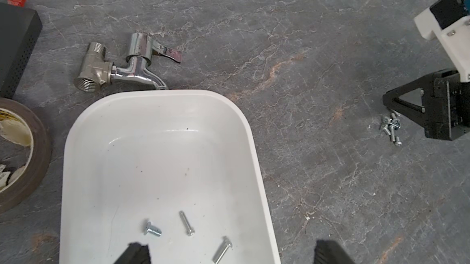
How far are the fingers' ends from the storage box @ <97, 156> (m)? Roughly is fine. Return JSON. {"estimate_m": 0.22}
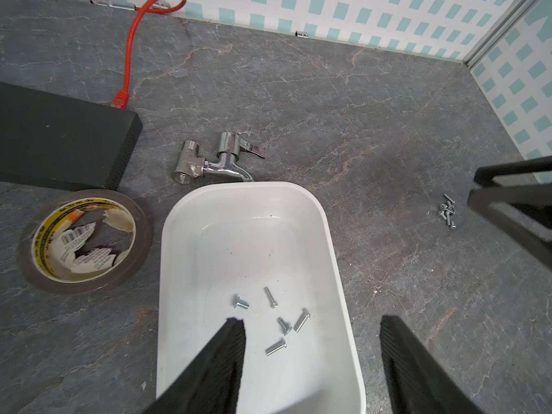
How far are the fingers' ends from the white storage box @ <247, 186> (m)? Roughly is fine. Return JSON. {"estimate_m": 0.18}
